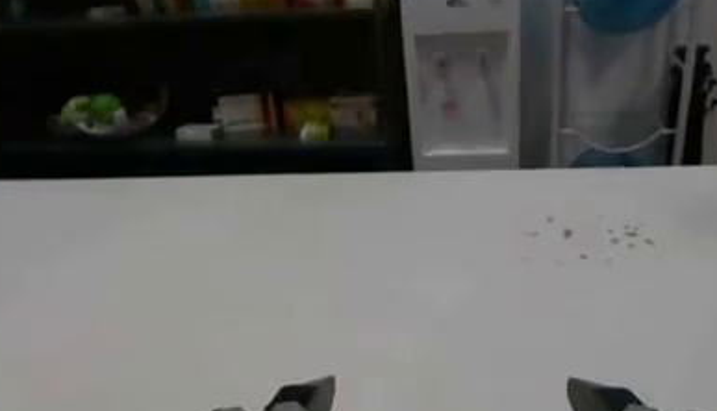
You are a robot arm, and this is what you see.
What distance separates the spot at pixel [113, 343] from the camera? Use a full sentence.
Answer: Looking through the camera, the spot at pixel [113, 343] is about 18.4 in away.
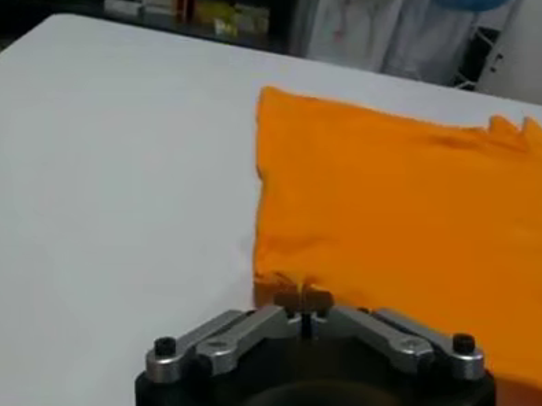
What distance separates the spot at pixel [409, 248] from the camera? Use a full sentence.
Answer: Looking through the camera, the spot at pixel [409, 248] is about 15.5 in away.
